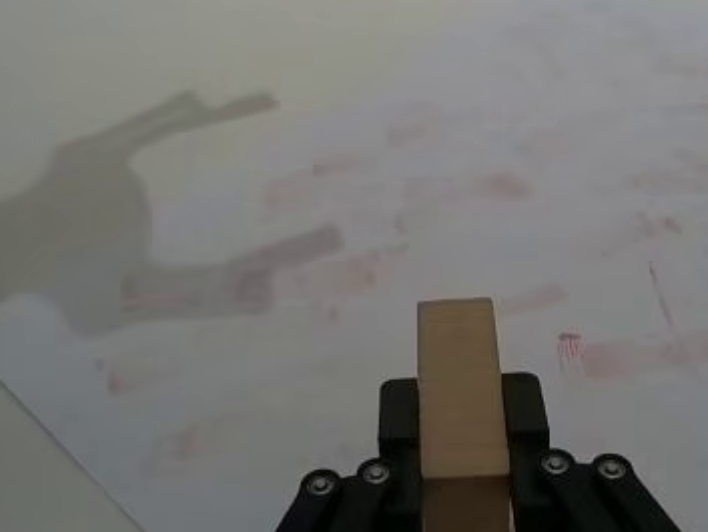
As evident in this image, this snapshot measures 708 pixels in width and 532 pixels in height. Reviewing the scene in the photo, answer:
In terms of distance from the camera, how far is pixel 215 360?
9.32 inches

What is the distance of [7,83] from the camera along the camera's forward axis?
1.125 feet

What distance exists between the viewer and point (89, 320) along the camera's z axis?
251mm

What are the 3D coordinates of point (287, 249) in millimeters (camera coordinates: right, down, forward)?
(-21, -6, 264)

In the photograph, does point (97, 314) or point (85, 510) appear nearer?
point (85, 510)

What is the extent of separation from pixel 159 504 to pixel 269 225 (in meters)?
0.099

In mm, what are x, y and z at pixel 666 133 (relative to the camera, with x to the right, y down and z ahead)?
(118, -50, 284)

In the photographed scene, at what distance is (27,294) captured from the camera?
0.859 ft

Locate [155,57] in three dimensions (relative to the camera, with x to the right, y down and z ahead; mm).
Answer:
(-86, -91, 348)

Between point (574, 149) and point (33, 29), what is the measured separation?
25.4cm

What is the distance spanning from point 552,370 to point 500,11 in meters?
0.195

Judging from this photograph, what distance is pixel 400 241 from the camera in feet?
0.856

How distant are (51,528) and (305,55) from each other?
8.31 inches

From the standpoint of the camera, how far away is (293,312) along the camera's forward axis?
246mm

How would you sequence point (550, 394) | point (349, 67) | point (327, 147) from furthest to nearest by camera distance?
point (349, 67), point (327, 147), point (550, 394)

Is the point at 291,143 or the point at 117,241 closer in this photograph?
the point at 117,241

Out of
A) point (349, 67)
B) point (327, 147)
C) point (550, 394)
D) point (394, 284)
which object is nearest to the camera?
point (550, 394)

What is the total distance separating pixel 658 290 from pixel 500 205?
6.0cm

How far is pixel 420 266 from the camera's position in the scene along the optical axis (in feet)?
0.831

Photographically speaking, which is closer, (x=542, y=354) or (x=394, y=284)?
(x=542, y=354)

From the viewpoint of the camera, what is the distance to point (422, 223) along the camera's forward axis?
266mm

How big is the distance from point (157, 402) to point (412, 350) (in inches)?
2.84

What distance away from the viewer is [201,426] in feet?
0.731
